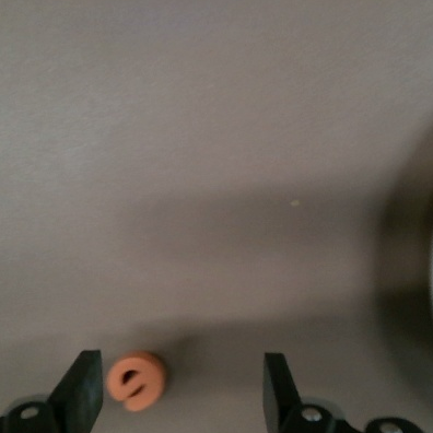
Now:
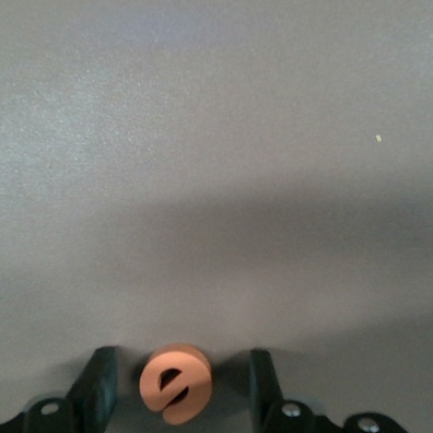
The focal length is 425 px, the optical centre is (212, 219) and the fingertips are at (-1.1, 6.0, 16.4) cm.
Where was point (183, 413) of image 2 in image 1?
[140, 402]
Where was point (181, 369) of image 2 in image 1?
[140, 371]
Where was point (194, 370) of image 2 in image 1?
[150, 372]
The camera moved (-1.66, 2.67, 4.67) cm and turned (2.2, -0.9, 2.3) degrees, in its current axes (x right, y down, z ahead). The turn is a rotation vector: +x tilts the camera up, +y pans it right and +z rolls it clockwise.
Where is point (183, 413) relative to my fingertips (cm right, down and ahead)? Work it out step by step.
Same point in image 1: (140, 402)
Lens distortion: small
With the camera's turn undone = (140, 402) rotated by (-2.2, 0.9, -2.3) degrees = (153, 424)
Parallax in x = 153 - 183 = -30 px
Pixels from centre = 153 - 212 = -59 px
Depth = (focal length · move right - pixels from centre · move ahead) / parallax = (425 · (-1.66) - (-59) · 4.67) / (-30) = (-705.5 - (-275.53)) / (-30) = -429.97 / (-30) = 14.3 cm
Right of the camera = (x - centre x) · depth / focal length = (183 - 212) · 14.3 / 425 = -1.0 cm
Down from the camera = (y - centre y) · depth / focal length = (413 - 219) · 14.3 / 425 = 6.5 cm
Offset = (right, down, depth) - fingertips = (-1.0, 6.5, 14.3) - (-1.1, 6.0, 16.4) = (0.1, 0.5, -2.1) cm
Is that point where the fingertips would close? yes
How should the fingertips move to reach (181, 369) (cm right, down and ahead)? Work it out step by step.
Same point in image 1: (140, 371)
Lens distortion: small
With the camera's turn undone = (140, 371) rotated by (-2.2, 0.9, -2.3) degrees = (152, 392)
Parallax in x = 152 - 181 = -29 px
Pixels from centre = 152 - 212 = -60 px
Depth = (focal length · move right - pixels from centre · move ahead) / parallax = (425 · (-1.66) - (-60) · 4.67) / (-29) = (-705.5 - (-280.2)) / (-29) = -425.3 / (-29) = 14.7 cm
Right of the camera = (x - centre x) · depth / focal length = (181 - 212) · 14.7 / 425 = -1.1 cm
Down from the camera = (y - centre y) · depth / focal length = (369 - 219) · 14.7 / 425 = 5.2 cm
Offset = (right, down, depth) - fingertips = (-1.1, 5.2, 14.7) - (-1.1, 6.0, 16.4) = (0.0, -0.8, -1.7) cm
Is that point where the fingertips would close? yes
